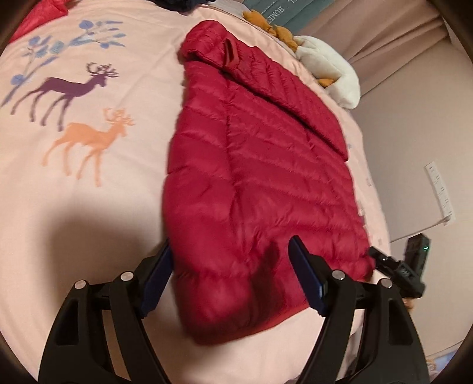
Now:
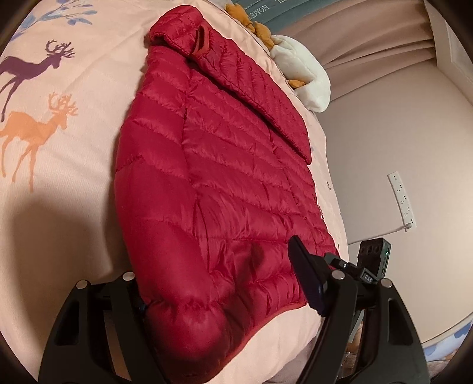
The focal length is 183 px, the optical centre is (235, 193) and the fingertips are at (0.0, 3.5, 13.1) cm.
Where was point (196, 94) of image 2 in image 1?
[236, 102]
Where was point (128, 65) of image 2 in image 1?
[169, 81]
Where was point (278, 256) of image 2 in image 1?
[319, 242]
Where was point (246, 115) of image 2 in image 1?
[283, 117]
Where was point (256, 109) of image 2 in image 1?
[291, 111]
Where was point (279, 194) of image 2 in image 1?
[319, 187]
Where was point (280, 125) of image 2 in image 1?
[315, 125]
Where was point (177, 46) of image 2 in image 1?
[209, 60]
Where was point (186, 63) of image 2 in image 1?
[221, 74]
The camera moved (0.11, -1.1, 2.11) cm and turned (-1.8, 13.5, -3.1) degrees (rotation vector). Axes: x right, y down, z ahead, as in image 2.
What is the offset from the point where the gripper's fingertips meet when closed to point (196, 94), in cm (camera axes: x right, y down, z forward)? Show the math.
Match in image 1: (236, 102)
Lens distortion: too large to triangulate
Depth by eye ≈ 16.8 cm
Right of the camera ≈ -4.0 cm
Down from the camera ≈ -10.3 cm
Offset = (right, down, depth) - fingertips = (-4.0, -10.3, 16.8) - (0.0, 3.5, 13.1) = (-4.0, -13.8, 3.7) cm
Between the fingers? no
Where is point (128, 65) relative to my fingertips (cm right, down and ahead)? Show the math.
Match in image 1: (169, 81)
Lens distortion: too large to triangulate
Depth by eye ≈ 12.9 cm
Right of the camera ≈ -11.0 cm
Down from the camera ≈ -13.2 cm
Offset = (right, down, depth) - fingertips = (-11.0, -13.2, 12.9) - (0.0, 3.5, 13.1) = (-11.0, -16.7, -0.2) cm
Between the fingers? no
